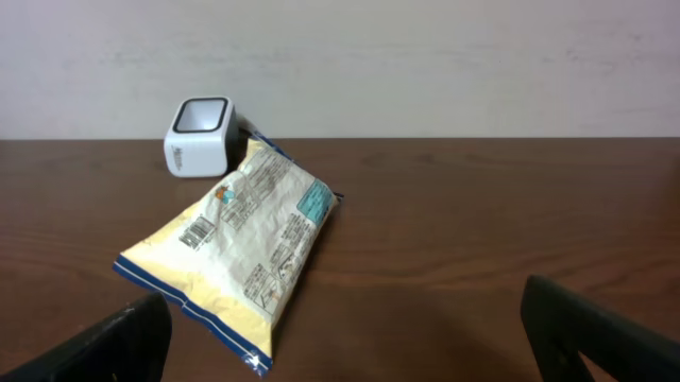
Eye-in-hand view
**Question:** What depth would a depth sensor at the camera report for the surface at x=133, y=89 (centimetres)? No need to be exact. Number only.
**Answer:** 59

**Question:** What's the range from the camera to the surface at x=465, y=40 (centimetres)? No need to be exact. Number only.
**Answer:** 52

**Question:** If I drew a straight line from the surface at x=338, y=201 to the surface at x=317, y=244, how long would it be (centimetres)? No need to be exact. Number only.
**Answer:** 8

